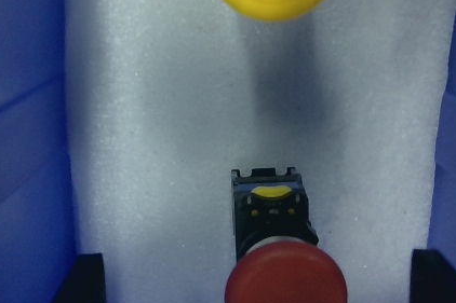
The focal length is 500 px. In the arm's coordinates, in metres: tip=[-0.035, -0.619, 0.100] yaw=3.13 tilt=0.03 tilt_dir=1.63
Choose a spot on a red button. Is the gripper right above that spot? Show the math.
Red button: pixel (287, 286)
Where the gripper would land: (253, 265)
Error right in the image ≈ 0.010 m
Error up in the image ≈ -0.003 m
Image right, in the arm's axes = (cos(yaw), sin(yaw)) = (cos(3.13), sin(3.13)) = (-1.000, 0.012)
Image up, in the arm's axes = (-sin(yaw), cos(yaw)) = (-0.012, -1.000)
Move = error right * image right + error up * image up = 0.010 * (-1.000, 0.012) + (-0.003) * (-0.012, -1.000) = (-0.010, 0.003) m
New position = tip + move = (-0.035, -0.619) + (-0.010, 0.003) = (-0.045, -0.616) m
Distance to move = sqrt((-0.010)^2 + 0.003^2) = 0.010 m
Lined up (within 0.02 m)? 0.010 < 0.02, so yes
